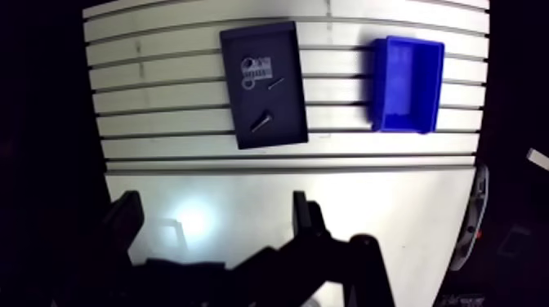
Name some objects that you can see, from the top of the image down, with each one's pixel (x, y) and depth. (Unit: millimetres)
metal ring: [246, 63]; 517 mm
black tray: [262, 69]; 521 mm
blue plastic bin: [408, 72]; 513 mm
metal ring: [247, 83]; 531 mm
metal bolt: [265, 117]; 545 mm

